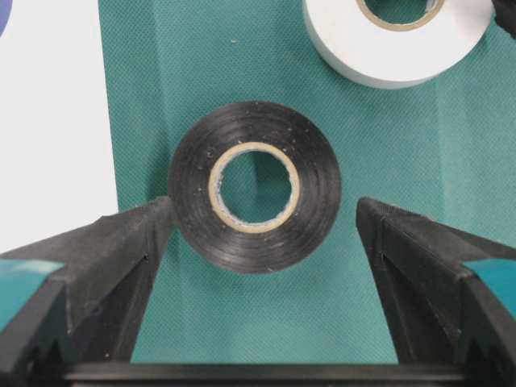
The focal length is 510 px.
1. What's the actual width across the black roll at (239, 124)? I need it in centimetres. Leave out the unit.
6.9
